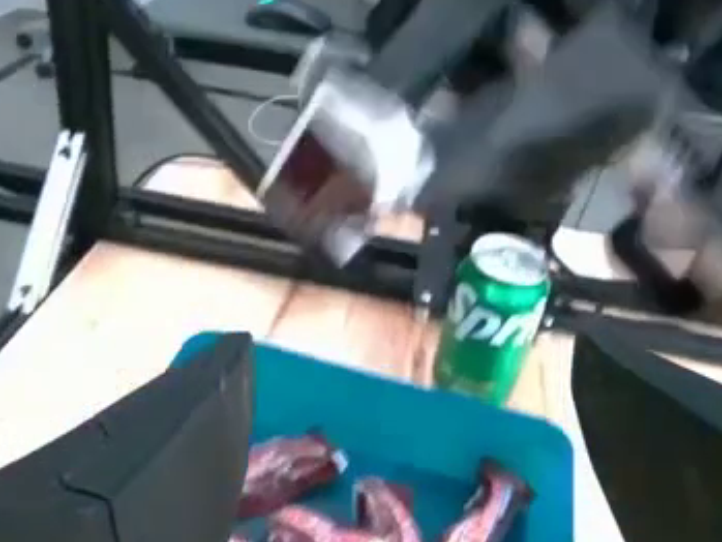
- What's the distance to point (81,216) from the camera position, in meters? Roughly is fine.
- 0.61 meters
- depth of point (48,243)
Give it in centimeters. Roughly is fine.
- 55 centimeters
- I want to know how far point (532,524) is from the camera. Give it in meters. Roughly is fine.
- 0.42 meters
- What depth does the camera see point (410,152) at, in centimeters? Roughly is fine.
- 14 centimeters
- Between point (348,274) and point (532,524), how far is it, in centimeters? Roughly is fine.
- 27 centimeters
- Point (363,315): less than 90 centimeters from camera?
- yes
